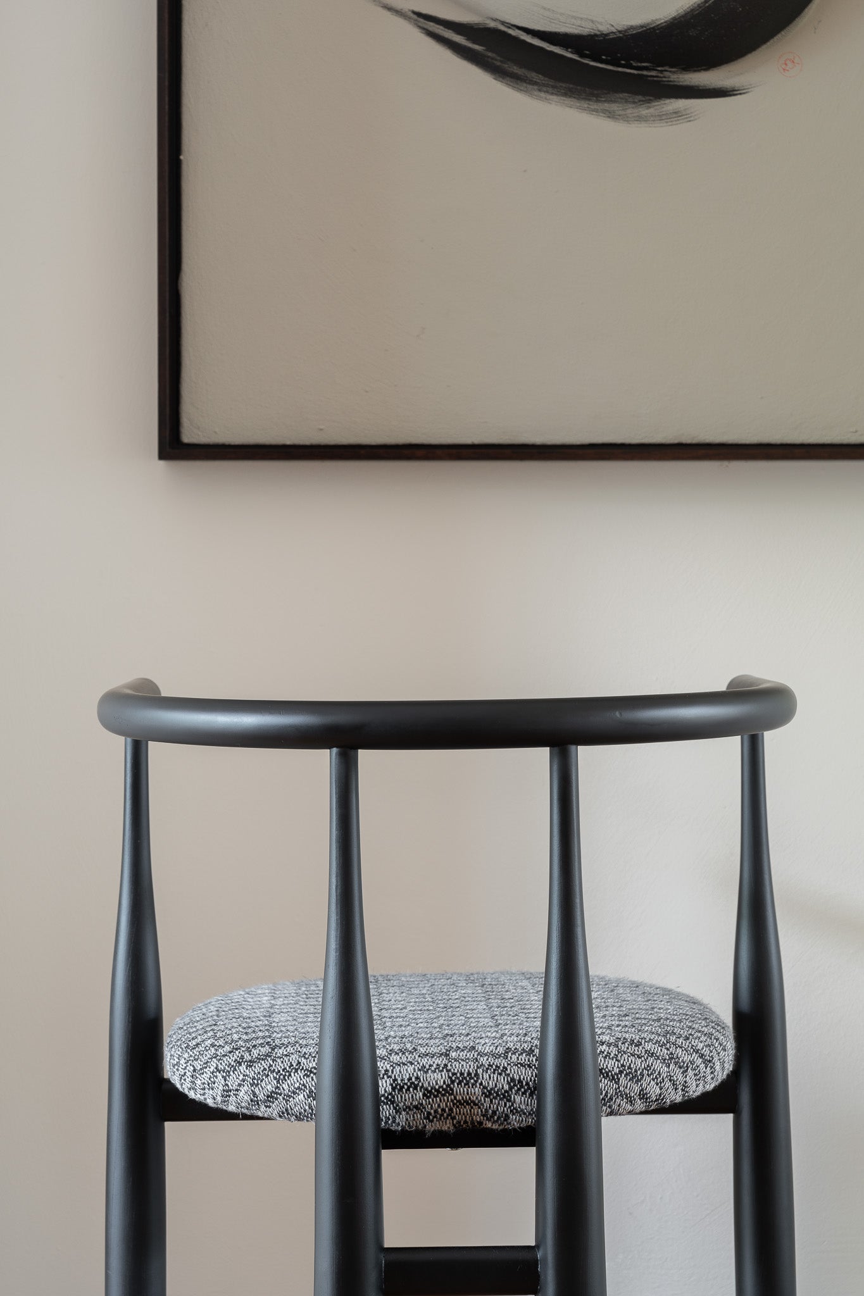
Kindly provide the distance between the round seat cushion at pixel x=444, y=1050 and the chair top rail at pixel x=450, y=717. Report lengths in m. ~0.28m
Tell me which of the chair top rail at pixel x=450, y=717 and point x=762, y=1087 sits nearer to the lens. the chair top rail at pixel x=450, y=717
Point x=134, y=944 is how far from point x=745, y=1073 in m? ~0.53m
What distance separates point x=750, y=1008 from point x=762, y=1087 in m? ~0.07m
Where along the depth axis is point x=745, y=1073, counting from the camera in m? ~1.22m
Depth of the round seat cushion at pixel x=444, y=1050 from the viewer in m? ~1.10m
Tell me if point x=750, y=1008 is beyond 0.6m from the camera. yes
